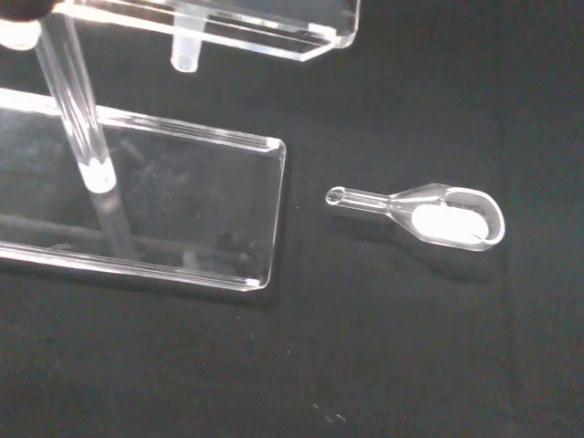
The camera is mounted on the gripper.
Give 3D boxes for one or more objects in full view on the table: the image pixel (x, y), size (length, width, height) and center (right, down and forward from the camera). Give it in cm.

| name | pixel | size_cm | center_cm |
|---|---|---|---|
| clear glass scoop | [443, 214] | [10.4, 3.1, 2.5] | [7.4, -0.5, 32.8] |

